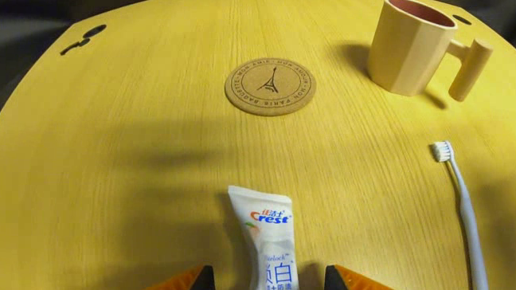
the round coaster breadth: 0.090 meters
the toothbrush at <441, 147> to the round coaster at <271, 86> dist: 0.179 meters
nearest pick (the round coaster, the cup): the cup
